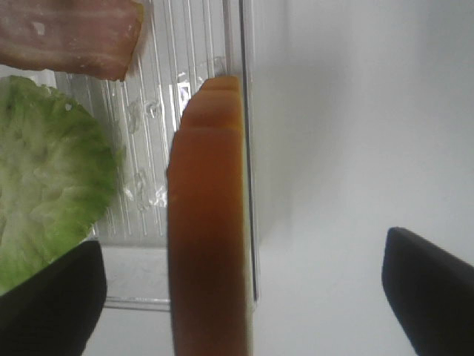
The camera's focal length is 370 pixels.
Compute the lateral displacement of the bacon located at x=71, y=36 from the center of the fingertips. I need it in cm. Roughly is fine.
About 9 cm to the left.
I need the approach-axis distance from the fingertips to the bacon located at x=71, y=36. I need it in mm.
Roughly 124 mm.
